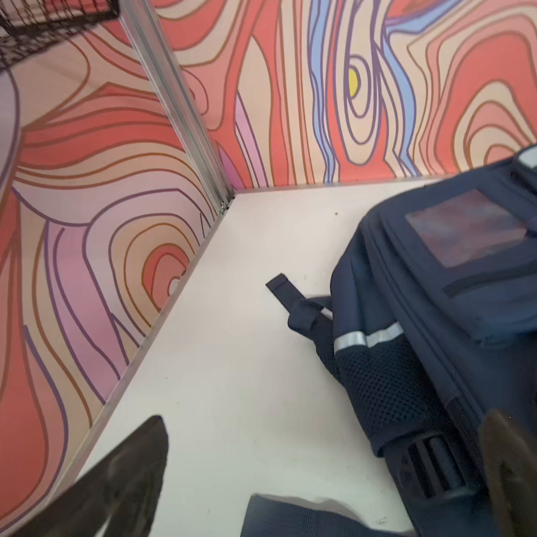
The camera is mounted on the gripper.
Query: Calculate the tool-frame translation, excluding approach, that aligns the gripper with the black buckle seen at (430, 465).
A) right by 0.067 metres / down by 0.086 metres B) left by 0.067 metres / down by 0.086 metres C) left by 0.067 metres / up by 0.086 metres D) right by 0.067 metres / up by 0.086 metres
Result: A
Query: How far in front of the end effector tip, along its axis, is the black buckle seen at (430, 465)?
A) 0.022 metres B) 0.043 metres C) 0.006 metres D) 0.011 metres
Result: B
